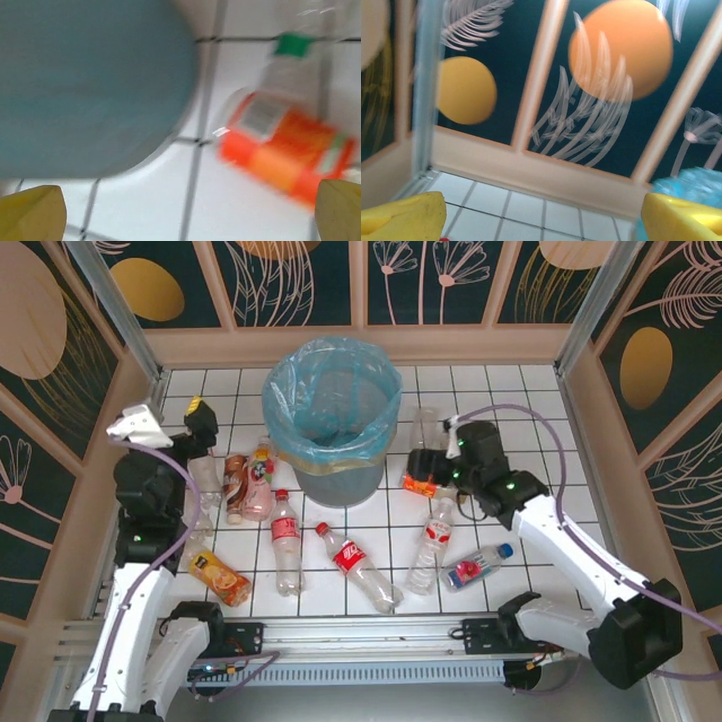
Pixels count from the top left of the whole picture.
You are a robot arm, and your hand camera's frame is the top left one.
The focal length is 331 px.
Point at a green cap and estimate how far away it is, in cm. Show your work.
Location: (294, 45)
Edge pixels: (276, 44), (310, 46)
Size in the image = √((310 - 276)² + (46 - 44)²) = 34 px
True size ≈ 2.4 cm
Depth = focal length × true size / size in the image = 331 × 2.4 / 34 = 23.4 cm
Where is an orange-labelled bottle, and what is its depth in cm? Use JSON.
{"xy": [286, 145], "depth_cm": 20.8}
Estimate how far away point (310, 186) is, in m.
0.20
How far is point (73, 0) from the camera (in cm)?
15.0
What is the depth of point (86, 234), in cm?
30.6
